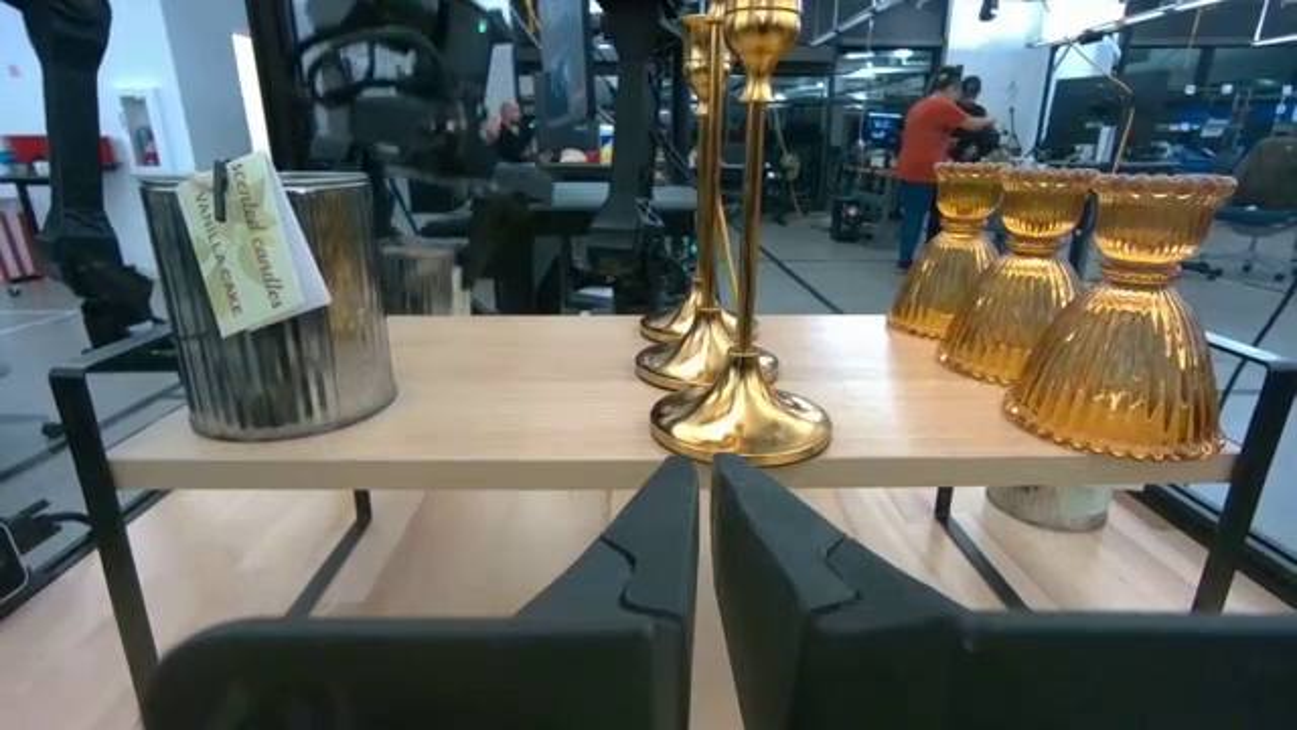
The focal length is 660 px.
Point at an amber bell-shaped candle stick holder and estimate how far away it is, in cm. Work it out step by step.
Location: (1115, 388)
Edges: (1112, 453), (1125, 175)
Span in the image = sqrt((1125 - 1112)^2 + (453 - 175)^2) = 278 px
Actual span ≈ 9.7 cm
Depth = focal length * actual span / span in the image = 660 * 9.7 / 278 = 23.0 cm
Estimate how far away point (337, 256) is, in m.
0.238
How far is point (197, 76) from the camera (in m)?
4.439
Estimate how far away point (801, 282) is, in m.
4.617
